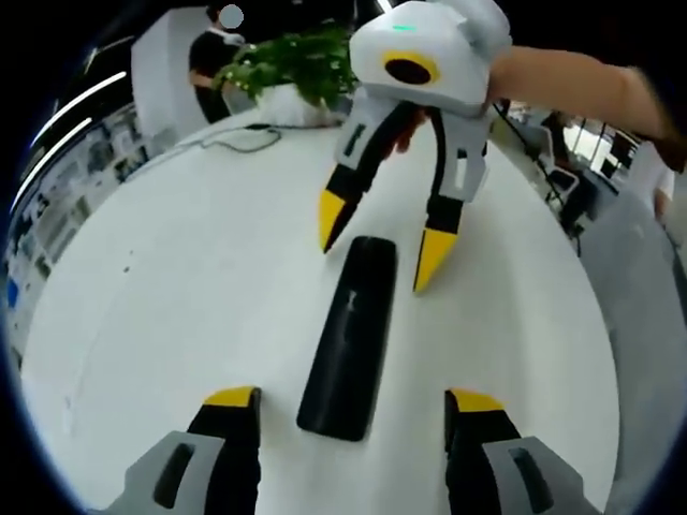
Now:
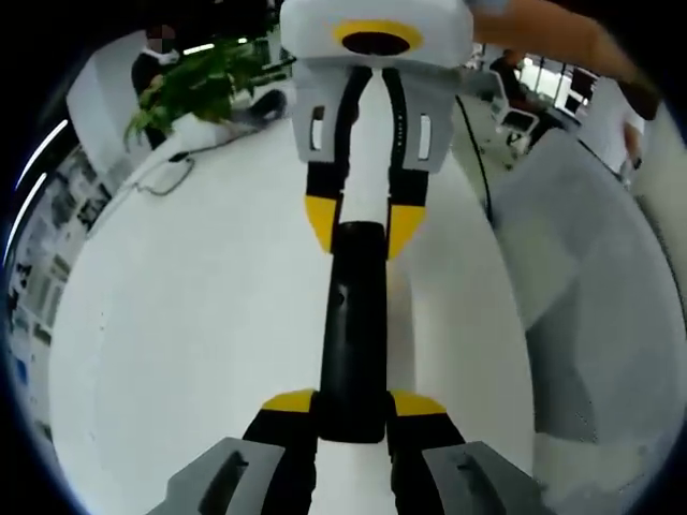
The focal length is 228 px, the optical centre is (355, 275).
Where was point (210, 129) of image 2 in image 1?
[302, 109]
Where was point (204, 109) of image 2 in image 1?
[307, 85]
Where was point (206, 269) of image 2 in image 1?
hidden
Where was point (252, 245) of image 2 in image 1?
[395, 223]
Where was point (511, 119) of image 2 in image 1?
[553, 177]
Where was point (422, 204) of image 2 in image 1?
moved
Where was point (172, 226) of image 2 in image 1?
[261, 182]
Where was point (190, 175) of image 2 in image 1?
[278, 144]
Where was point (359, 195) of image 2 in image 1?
[488, 210]
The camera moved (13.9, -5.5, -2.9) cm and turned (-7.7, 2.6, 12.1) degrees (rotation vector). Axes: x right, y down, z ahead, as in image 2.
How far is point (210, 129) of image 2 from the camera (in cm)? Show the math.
Same point in image 1: (302, 109)
Lens distortion: too large to triangulate
Estimated depth ≈ 40.7 cm
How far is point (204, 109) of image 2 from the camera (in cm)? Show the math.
Same point in image 1: (307, 85)
Lens distortion: too large to triangulate
Estimated depth ≈ 33.8 cm
